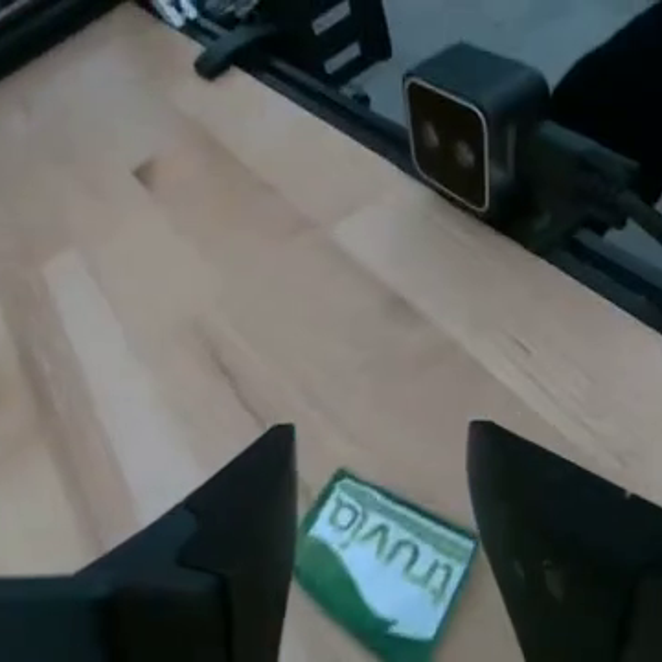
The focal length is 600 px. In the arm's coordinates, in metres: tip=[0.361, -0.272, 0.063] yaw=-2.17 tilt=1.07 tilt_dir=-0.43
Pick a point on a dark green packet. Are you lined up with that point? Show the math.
Dark green packet: pixel (377, 563)
Where the gripper would land if lowered straight down: (433, 564)
Offset right in the image ≈ -0.016 m
Offset up in the image ≈ 0.002 m
Image right, in the arm's axes = (cos(yaw), sin(yaw)) = (cos(-2.17), sin(-2.17)) = (-0.564, -0.826)
Image up, in the arm's axes = (-sin(yaw), cos(yaw)) = (0.826, -0.564)
Move = offset right · image right + offset up · image up = -0.016 · (-0.564, -0.826) + 0.002 · (0.826, -0.564) = (0.011, 0.012) m
Goal = tip + move = (0.361, -0.272) + (0.011, 0.012) = (0.372, -0.260) m
Distance to move = √(0.011² + 0.012²) = 0.016 m
Lined up (within 0.02 m)? 0.016 < 0.02, so yes
